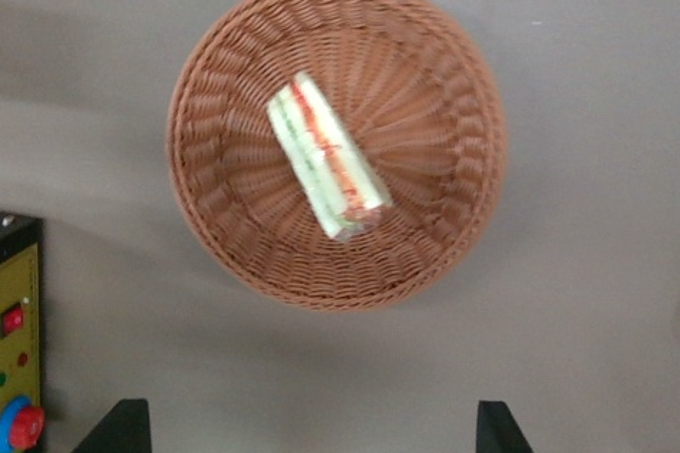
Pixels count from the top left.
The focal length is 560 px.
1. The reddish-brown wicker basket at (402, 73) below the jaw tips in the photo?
No.
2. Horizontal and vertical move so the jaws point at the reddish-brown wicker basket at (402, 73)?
Right by 5.3 cm, then up by 13.5 cm.
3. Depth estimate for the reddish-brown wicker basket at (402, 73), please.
49.9 cm.
